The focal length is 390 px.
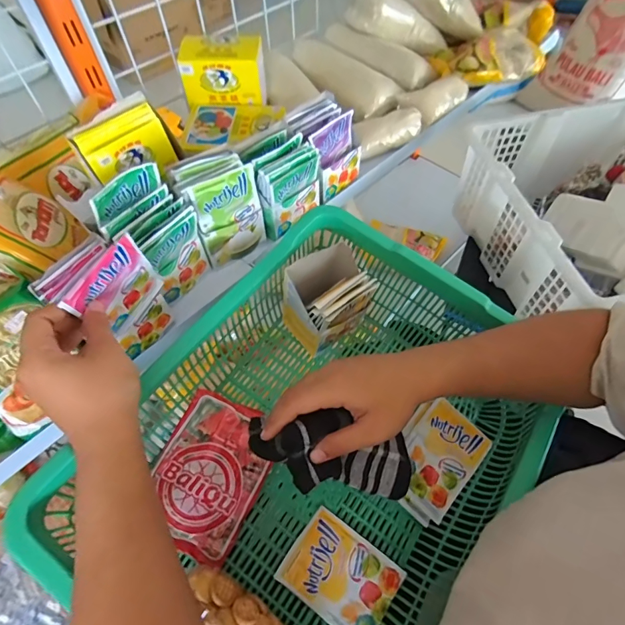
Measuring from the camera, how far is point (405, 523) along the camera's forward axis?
1.372ft

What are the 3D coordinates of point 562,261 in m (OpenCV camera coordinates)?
(0.305, -0.062, 0.480)

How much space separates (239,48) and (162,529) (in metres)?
0.595

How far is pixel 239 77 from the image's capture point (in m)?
0.563

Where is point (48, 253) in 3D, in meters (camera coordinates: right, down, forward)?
(-0.280, -0.062, 0.417)

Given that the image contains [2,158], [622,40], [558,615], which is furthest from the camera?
[622,40]

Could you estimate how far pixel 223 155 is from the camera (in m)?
0.469

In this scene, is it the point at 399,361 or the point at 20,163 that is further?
the point at 20,163

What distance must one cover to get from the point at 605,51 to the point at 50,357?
6.061 ft

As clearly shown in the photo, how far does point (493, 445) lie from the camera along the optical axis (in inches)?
17.69

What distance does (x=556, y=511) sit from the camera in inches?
10.45

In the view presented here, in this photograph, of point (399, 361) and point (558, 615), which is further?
point (399, 361)

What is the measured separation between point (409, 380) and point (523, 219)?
0.349 m

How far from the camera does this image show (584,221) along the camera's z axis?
615 millimetres

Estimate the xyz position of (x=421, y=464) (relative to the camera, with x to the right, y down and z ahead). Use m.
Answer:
(0.119, 0.165, 0.427)

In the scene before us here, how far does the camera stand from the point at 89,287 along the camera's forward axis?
33.4 cm

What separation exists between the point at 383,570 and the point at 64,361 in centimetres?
35.0

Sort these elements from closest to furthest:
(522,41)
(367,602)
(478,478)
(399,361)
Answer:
(399,361)
(367,602)
(478,478)
(522,41)

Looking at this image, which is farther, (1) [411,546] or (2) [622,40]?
(2) [622,40]

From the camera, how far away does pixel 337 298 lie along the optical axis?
433mm

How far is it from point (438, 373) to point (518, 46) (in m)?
0.702

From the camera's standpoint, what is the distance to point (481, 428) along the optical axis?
47.0 cm

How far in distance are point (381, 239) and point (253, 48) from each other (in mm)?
354
